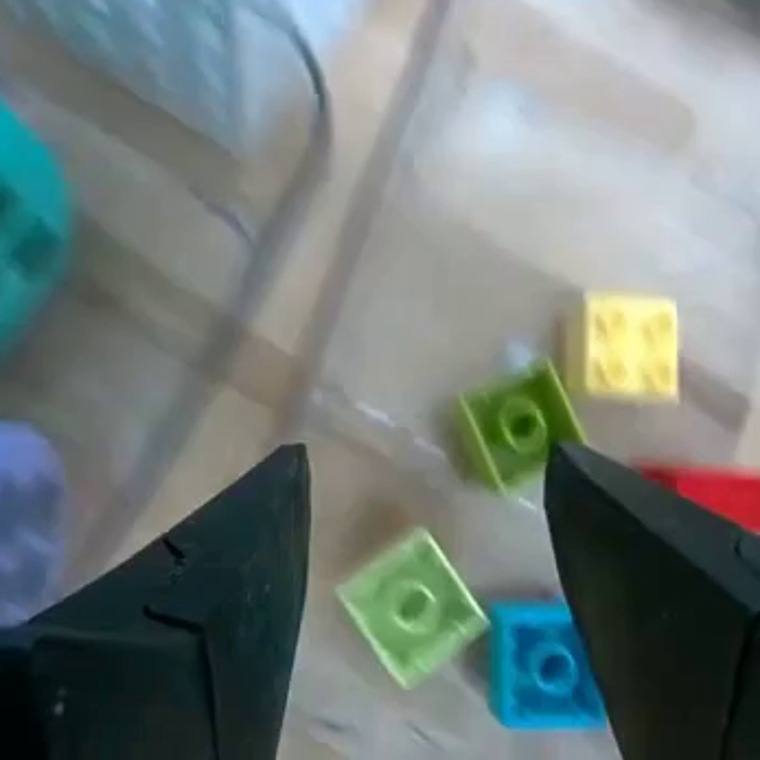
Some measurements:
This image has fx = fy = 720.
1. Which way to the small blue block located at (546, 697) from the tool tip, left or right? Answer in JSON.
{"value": "right"}
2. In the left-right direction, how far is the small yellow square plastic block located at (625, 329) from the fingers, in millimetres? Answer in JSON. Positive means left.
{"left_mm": -72}
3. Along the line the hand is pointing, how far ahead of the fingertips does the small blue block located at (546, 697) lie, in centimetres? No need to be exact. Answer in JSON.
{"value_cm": 7}
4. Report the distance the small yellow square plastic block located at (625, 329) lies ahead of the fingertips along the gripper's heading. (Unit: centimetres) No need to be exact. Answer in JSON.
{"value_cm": 13}
